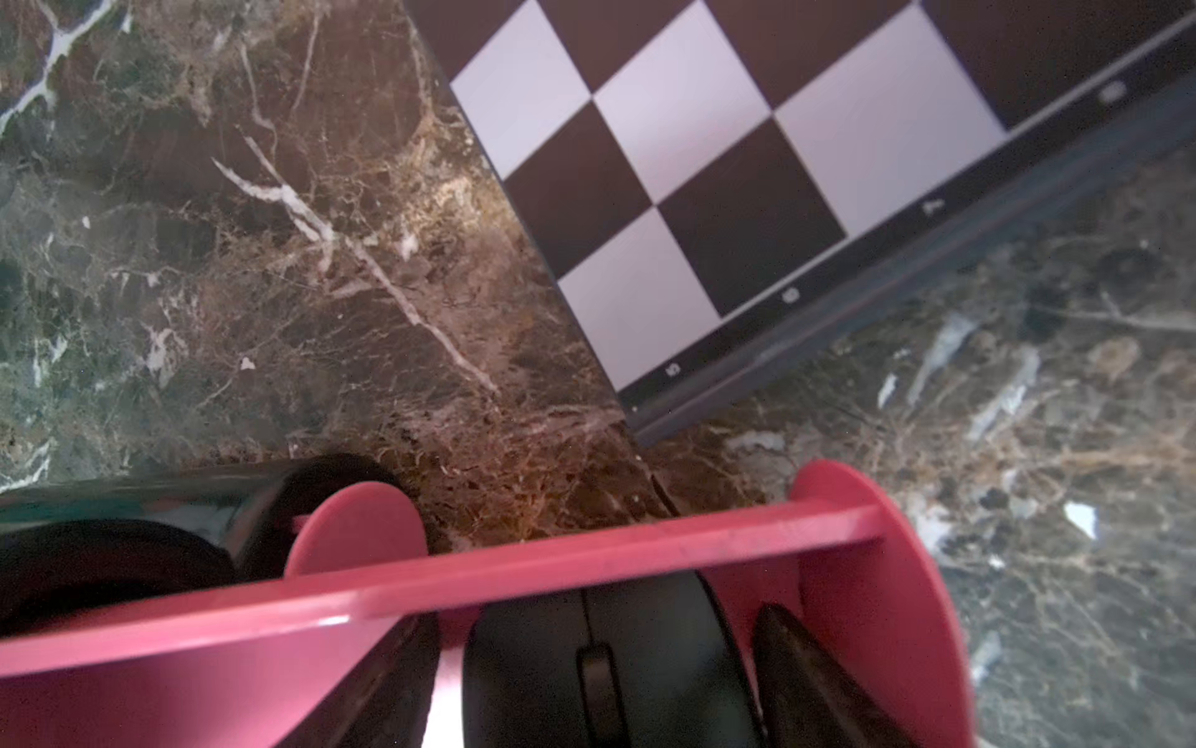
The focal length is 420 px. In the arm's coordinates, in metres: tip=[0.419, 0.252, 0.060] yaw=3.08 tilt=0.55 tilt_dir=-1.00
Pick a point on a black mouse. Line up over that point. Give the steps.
Black mouse: at (616, 680)
Spot straight below the gripper: (594, 624)
Gap right in the image: about 0.010 m
Gap up in the image: about 0.002 m
Image right, in the arm's axes = (cos(yaw), sin(yaw)) = (cos(3.08), sin(3.08)) = (-0.998, 0.062)
Image up, in the arm's axes = (-sin(yaw), cos(yaw)) = (-0.062, -0.998)
Move = gap right * image right + gap up * image up = 0.010 * (-0.998, 0.062) + 0.002 * (-0.062, -0.998) = (-0.010, -0.001) m
Goal = tip + move = (0.419, 0.252) + (-0.010, -0.001) = (0.409, 0.251) m
Length of the move = sqrt((-0.010)^2 + (-0.001)^2) = 0.010 m
Lined up to begin with (within 0.02 m)? 0.010 < 0.02, so yes
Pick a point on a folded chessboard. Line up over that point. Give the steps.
Folded chessboard: at (745, 161)
Spot straight below the gripper: (594, 624)
Gap right in the image: about 0.030 m
Gap up in the image: about 0.093 m
Image right, in the arm's axes = (cos(yaw), sin(yaw)) = (cos(3.08), sin(3.08)) = (-0.998, 0.062)
Image up, in the arm's axes = (-sin(yaw), cos(yaw)) = (-0.062, -0.998)
Move = gap right * image right + gap up * image up = 0.030 * (-0.998, 0.062) + 0.093 * (-0.062, -0.998) = (-0.036, -0.091) m
Goal = tip + move = (0.419, 0.252) + (-0.036, -0.091) = (0.383, 0.161) m
Length of the move = sqrt((-0.036)^2 + (-0.091)^2) = 0.098 m
Lined up to begin with (within 0.02 m)? 0.098 >= 0.02, so no
